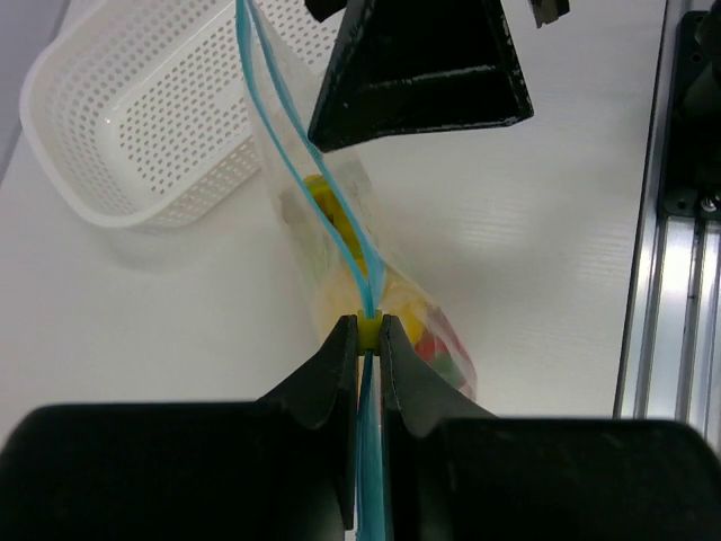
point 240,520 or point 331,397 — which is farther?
point 331,397

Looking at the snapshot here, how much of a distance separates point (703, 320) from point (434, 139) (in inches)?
11.02

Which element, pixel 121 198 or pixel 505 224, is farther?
pixel 121 198

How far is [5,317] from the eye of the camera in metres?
0.49

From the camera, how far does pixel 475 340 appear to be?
38.7cm

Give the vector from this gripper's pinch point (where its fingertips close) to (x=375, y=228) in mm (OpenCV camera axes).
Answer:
(8, -60, 265)

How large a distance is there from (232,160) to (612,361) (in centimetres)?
37.2

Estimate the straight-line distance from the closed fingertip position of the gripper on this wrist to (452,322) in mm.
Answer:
257

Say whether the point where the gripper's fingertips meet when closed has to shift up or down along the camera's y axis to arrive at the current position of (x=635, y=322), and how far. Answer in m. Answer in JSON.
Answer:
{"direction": "down", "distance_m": 0.024}

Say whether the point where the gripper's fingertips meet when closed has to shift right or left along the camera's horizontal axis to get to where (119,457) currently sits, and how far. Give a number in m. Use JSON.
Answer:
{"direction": "left", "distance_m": 0.019}

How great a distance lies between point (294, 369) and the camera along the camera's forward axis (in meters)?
0.41

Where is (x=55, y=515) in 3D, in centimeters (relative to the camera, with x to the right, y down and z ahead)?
(-2.1, 1.6, 2.9)

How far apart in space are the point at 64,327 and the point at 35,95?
0.24 meters

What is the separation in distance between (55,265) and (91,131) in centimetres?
15.8

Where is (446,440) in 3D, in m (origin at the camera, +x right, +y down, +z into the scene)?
(0.007, 0.015, 0.040)

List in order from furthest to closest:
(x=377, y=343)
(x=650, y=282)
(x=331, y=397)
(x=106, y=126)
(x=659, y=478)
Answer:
(x=106, y=126), (x=650, y=282), (x=377, y=343), (x=331, y=397), (x=659, y=478)

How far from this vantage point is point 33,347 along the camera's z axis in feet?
1.56

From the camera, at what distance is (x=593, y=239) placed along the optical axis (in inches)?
15.14

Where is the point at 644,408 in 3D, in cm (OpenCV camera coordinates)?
(22.4, 11.0, 35.1)

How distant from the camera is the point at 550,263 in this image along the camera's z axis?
388 millimetres

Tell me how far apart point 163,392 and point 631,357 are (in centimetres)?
42.9

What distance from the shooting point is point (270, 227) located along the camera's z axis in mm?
448

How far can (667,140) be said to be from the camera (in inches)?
15.10

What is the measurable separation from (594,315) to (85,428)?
402 millimetres

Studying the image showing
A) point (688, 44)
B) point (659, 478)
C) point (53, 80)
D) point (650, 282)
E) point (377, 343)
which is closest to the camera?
point (659, 478)

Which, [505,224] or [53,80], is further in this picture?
[53,80]

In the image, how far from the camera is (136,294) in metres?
0.46
